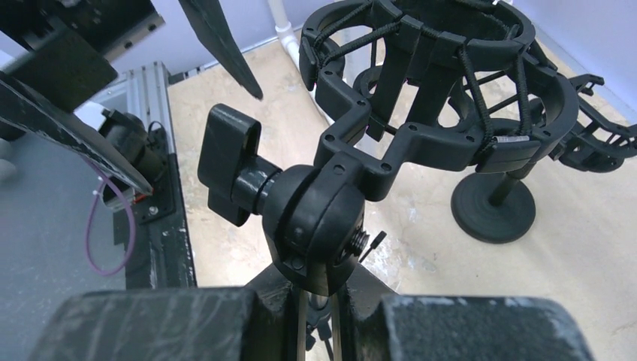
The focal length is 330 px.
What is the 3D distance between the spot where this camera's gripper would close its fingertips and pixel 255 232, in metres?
0.393

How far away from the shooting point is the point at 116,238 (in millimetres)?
559

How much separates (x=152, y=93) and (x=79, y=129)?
60.5cm

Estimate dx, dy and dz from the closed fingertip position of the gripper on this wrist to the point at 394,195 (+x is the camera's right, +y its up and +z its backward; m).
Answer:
(0.110, 0.009, -0.357)

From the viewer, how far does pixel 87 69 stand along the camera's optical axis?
0.645 feet

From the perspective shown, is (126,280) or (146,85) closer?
(126,280)

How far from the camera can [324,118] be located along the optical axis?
23.52 inches

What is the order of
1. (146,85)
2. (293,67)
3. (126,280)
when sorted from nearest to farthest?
(126,280) < (293,67) < (146,85)

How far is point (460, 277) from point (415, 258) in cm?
6.3

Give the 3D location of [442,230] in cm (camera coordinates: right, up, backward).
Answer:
(16.9, -6.5, -46.8)

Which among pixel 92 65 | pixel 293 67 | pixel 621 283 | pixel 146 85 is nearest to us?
pixel 92 65

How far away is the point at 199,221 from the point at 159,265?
0.091 metres

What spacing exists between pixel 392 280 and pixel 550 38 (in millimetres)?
530

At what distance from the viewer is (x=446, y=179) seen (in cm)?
50.1

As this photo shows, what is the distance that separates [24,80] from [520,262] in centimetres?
51.8

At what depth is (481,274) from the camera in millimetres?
431

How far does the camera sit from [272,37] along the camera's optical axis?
2.413ft

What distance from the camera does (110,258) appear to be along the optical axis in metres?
0.543

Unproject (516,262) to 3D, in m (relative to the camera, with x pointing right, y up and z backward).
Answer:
(0.255, -0.102, -0.430)

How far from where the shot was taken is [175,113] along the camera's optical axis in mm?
681

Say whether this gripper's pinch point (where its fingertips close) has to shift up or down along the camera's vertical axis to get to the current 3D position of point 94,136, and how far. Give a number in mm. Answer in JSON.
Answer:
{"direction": "up", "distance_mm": 55}

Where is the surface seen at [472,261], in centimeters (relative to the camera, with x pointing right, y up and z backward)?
(20.0, -10.4, -44.1)

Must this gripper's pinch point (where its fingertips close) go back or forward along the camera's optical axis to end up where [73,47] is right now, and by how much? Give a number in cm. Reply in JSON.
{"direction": "forward", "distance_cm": 3.6}

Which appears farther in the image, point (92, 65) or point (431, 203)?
point (431, 203)

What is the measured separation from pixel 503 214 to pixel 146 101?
71.8 cm

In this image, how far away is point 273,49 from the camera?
711mm

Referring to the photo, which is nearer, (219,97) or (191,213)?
(191,213)
